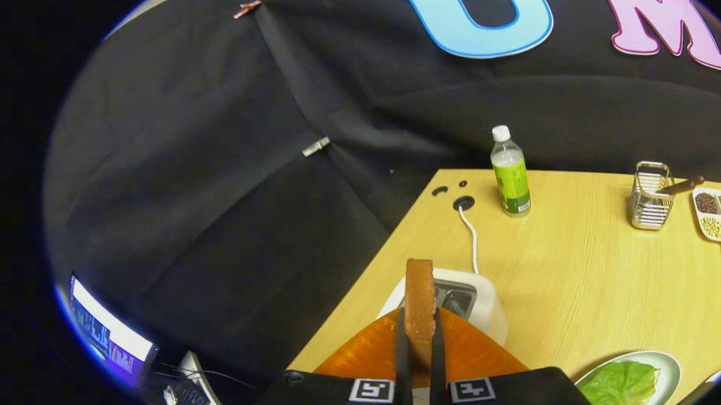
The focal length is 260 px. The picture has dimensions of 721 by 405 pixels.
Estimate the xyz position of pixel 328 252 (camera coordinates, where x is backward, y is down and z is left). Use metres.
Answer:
(-0.931, 0.207, 0.121)

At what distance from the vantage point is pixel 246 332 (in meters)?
0.70

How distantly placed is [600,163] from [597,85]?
22.4 cm

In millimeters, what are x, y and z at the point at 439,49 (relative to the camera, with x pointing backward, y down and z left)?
(-492, -419, -159)

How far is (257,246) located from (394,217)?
1.784 ft

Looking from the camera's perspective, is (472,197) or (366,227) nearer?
(472,197)

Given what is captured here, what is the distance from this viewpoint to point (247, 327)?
71.1 cm

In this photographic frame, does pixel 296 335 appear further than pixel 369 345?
Yes

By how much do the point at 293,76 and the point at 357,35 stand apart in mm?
314

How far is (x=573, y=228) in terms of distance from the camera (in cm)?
35.2

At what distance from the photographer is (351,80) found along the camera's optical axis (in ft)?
2.37

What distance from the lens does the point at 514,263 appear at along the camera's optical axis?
1.231 feet

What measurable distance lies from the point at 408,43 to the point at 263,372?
1.25 m

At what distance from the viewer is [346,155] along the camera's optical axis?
0.95 metres

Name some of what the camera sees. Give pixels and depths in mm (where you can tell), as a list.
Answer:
- tabletop (590, 287): 253 mm
- wire basket (651, 197)
- bottle (510, 172): 405 mm
- toaster (486, 302): 200 mm
- plate (671, 378)

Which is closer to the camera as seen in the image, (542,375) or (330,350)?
(542,375)

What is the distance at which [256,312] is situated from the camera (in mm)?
741

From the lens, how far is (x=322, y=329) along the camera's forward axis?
46.7 cm
